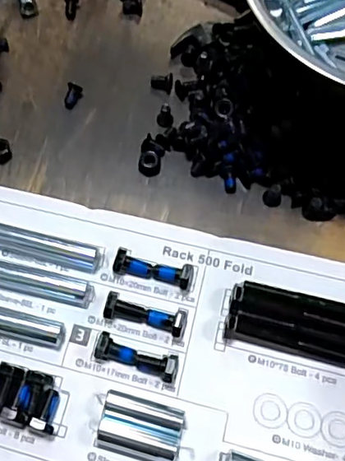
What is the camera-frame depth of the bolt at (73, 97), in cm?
43.7
